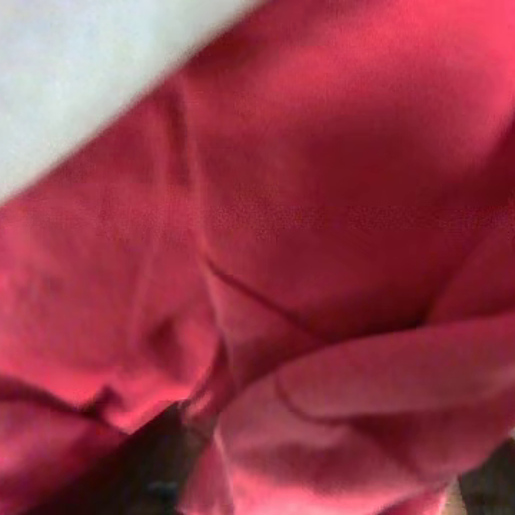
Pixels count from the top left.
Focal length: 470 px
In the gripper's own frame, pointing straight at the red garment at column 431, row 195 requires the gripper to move up.
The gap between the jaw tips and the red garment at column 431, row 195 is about 52 mm.
